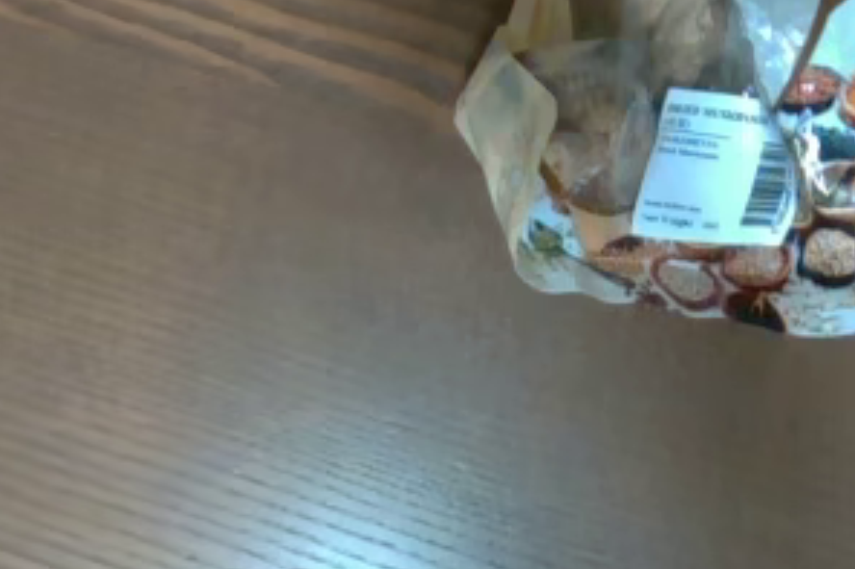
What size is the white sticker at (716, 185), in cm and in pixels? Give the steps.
True size ≈ 3.9 cm
Endpoints: (709, 243), (727, 96)
Size in the image = √((727 − 709)² + (243 − 96)²) = 148 px
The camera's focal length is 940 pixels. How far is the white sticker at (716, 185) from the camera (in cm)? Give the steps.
Depth = focal length × true size ÷ size in the image = 940 × 3.9 ÷ 148 = 24.8 cm
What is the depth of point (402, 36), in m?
0.28
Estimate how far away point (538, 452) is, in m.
0.29
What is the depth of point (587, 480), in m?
0.29
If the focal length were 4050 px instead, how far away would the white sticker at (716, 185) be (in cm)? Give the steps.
Depth = focal length × true size ÷ size in the image = 4050 × 3.9 ÷ 148 = 106.7 cm
